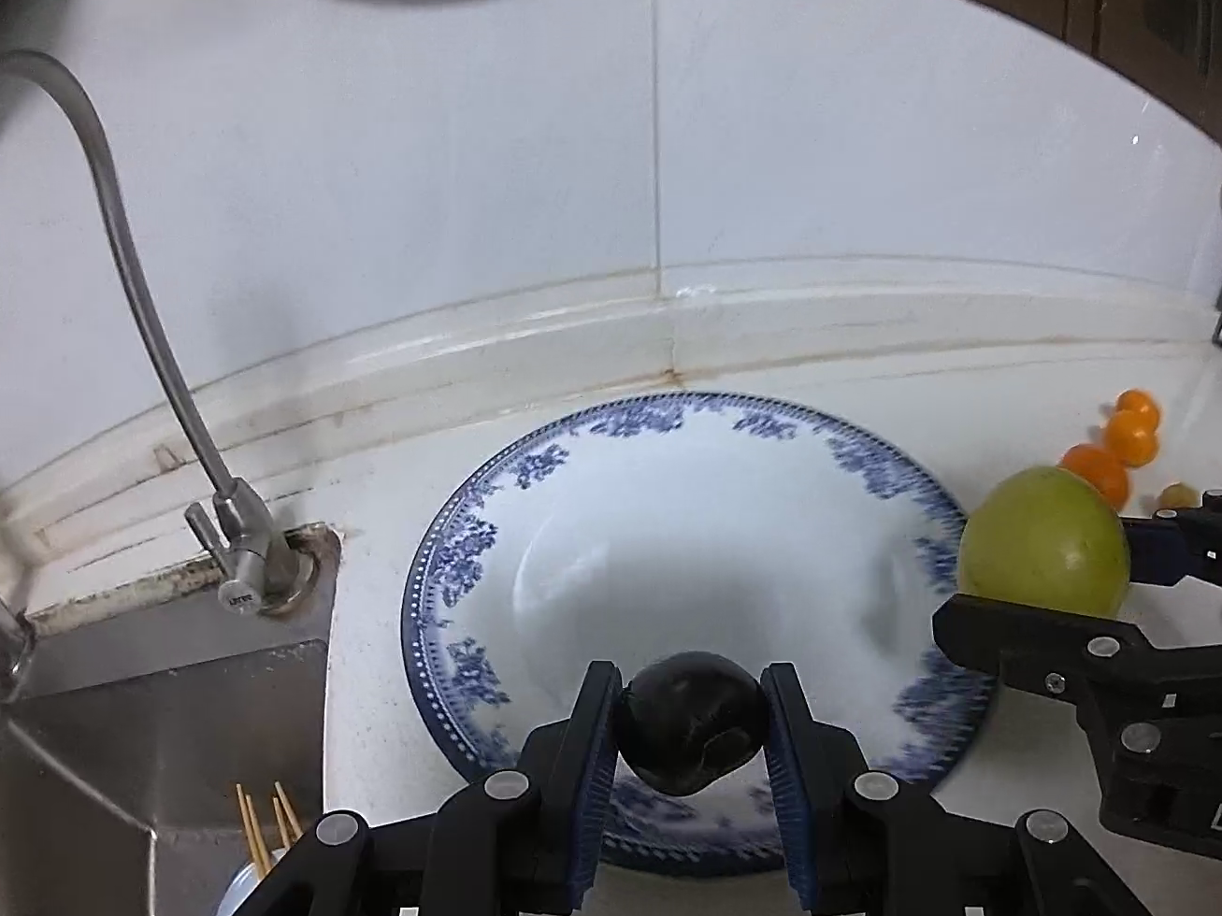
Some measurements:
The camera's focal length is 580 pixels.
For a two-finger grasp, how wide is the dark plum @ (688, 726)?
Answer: 1.2 in
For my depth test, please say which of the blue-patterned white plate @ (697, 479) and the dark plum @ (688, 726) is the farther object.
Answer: the blue-patterned white plate
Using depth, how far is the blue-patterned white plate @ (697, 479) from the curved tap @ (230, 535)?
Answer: 8.2 in
